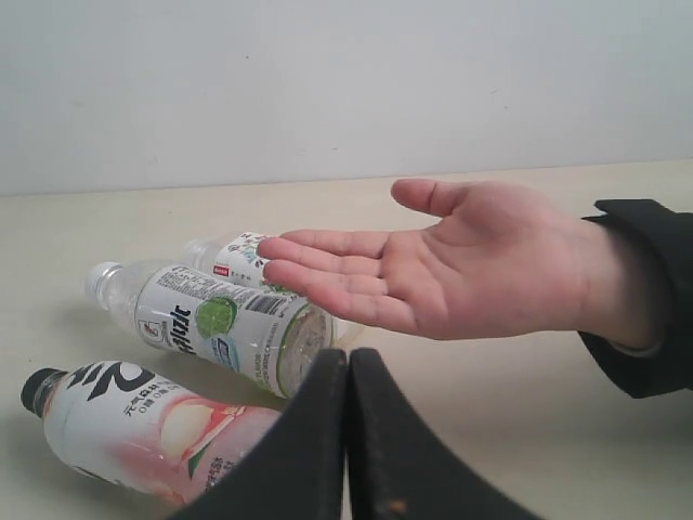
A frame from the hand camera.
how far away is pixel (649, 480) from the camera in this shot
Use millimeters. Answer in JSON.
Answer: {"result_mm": 310}
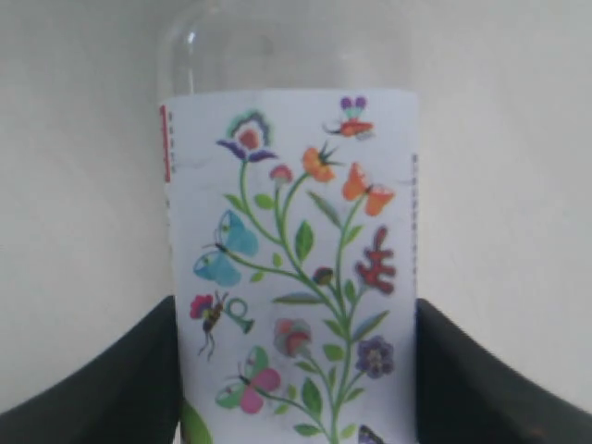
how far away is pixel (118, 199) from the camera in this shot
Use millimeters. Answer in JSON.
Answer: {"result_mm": 171}
